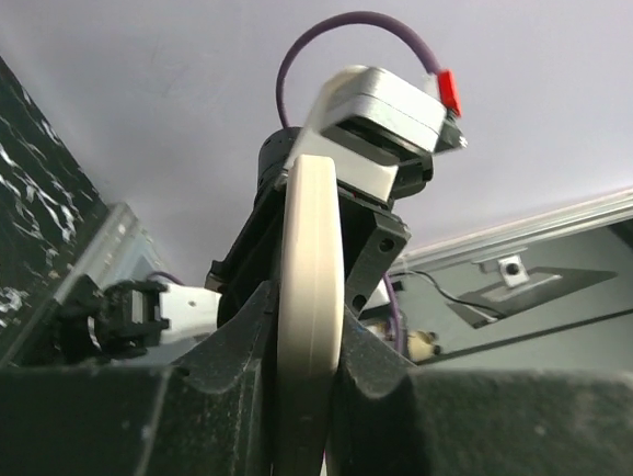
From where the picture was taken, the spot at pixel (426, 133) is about 18.0 cm away.
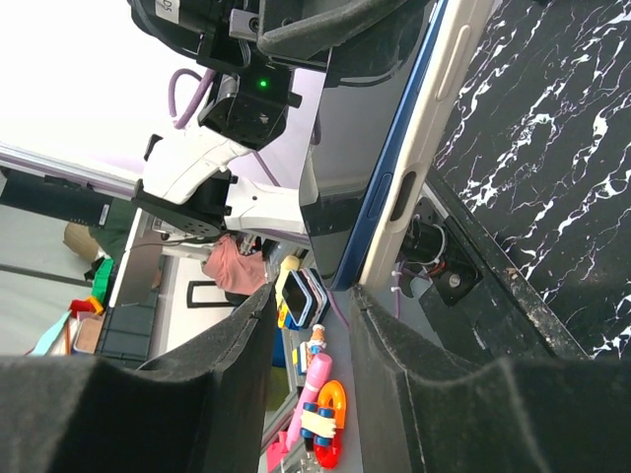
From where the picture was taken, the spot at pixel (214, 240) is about 150.9 cm away.
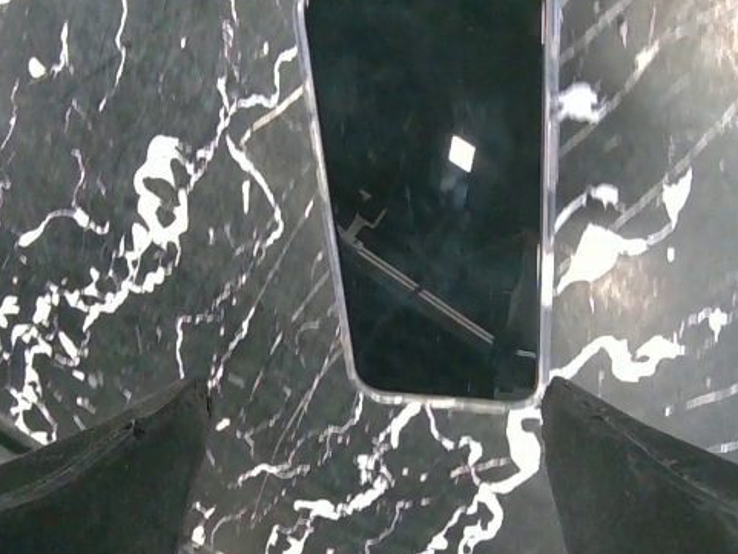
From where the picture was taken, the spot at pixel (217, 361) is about 26.2 cm away.
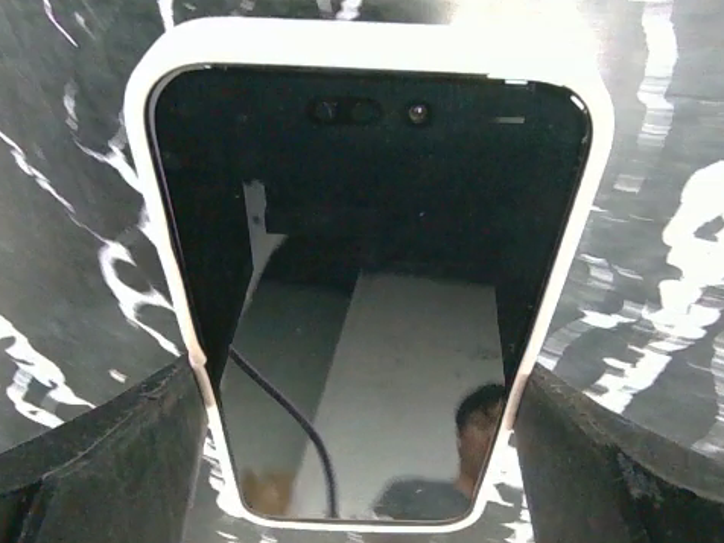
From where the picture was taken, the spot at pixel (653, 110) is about 15.2 cm away.
